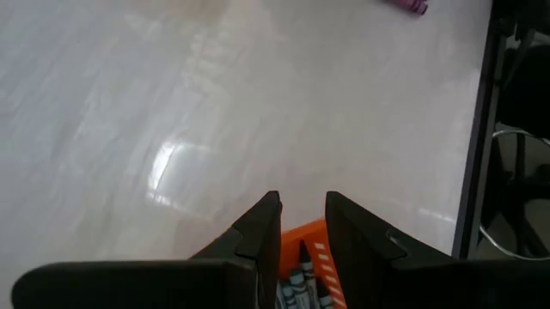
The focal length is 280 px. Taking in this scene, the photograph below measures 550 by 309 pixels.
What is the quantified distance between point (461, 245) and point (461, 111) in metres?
0.102

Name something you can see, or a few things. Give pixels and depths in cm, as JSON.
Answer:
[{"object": "orange tray", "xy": [310, 245], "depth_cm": 16.7}]

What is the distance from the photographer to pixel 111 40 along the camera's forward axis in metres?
0.186

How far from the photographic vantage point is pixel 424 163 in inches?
7.96

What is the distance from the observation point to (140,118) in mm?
178

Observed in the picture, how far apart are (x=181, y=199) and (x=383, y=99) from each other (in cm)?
16.0

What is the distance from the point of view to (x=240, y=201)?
0.578ft

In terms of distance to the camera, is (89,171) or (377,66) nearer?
(89,171)

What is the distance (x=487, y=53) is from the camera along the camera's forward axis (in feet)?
0.765

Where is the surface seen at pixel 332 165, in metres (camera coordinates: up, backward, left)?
(-0.005, -0.191, -0.037)

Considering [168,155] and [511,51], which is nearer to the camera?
[168,155]

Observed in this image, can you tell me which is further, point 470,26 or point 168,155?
point 470,26

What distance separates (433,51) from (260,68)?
14.5 centimetres

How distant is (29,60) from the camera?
0.175 meters

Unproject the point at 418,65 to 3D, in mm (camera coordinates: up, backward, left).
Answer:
(73, -221, -112)

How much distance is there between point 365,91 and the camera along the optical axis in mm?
208

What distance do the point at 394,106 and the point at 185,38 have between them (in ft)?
0.525

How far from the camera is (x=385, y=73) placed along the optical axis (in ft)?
0.703
